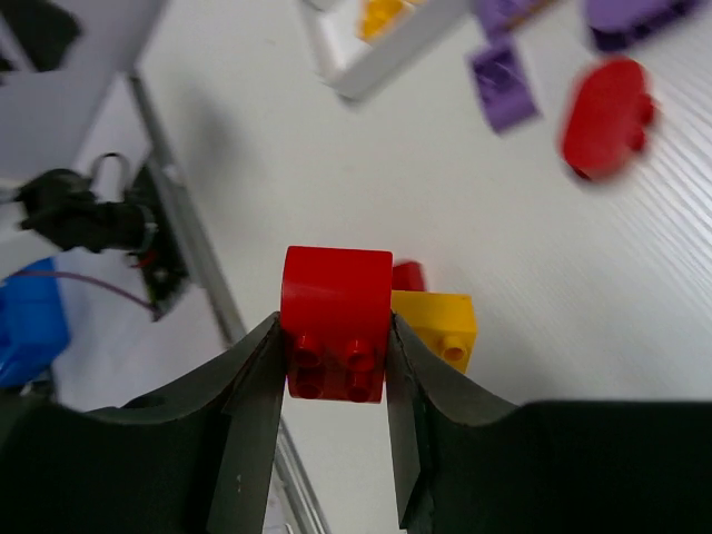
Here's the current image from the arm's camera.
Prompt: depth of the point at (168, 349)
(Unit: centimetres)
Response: The range from the camera to the point at (168, 349) is 58cm.

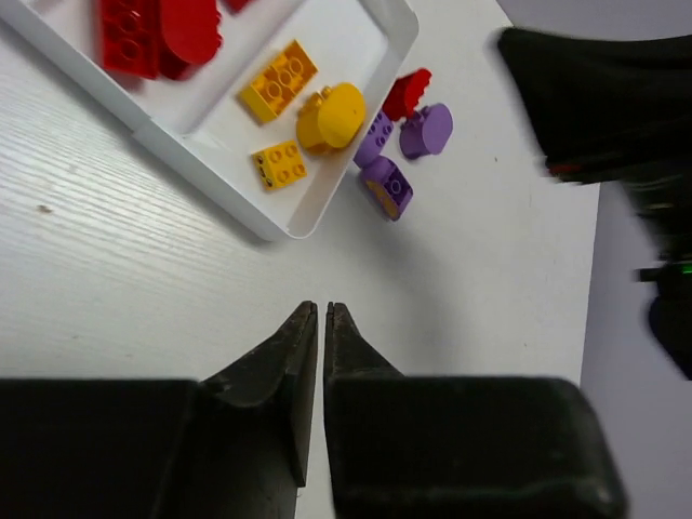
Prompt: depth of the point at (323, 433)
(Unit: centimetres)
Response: The range from the camera to the point at (323, 433) is 3cm.

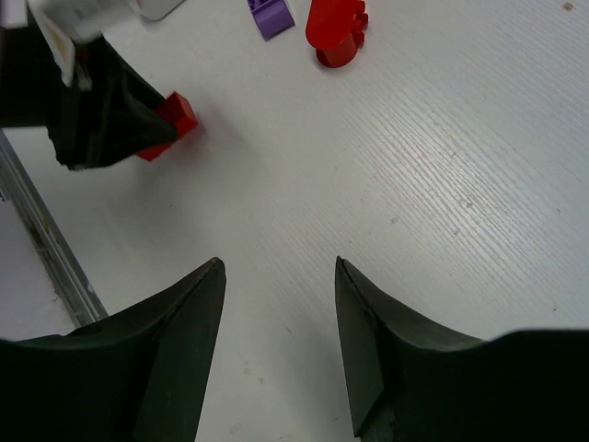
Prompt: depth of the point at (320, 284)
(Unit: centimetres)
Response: The range from the camera to the point at (320, 284) is 31cm.

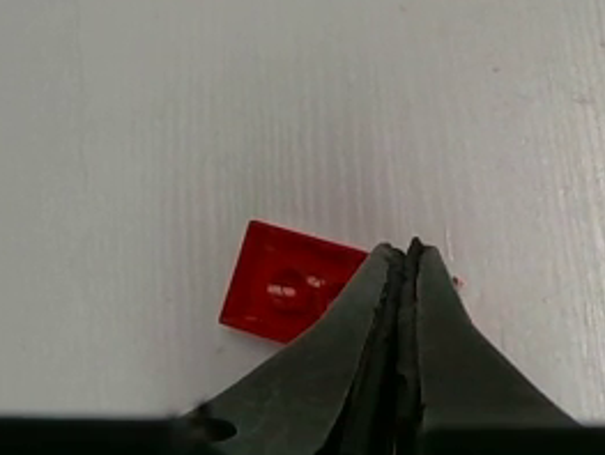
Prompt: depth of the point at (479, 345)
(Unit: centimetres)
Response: The range from the camera to the point at (479, 345) is 10cm.

